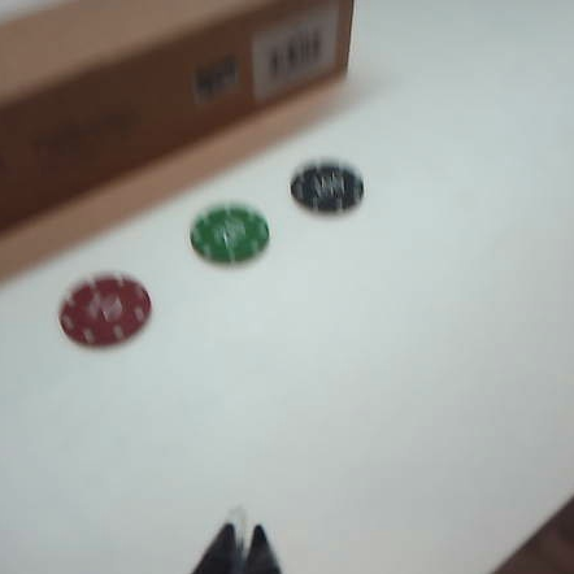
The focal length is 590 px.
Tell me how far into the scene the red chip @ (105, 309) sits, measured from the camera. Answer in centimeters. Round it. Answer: 26
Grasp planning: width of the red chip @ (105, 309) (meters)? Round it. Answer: 0.04
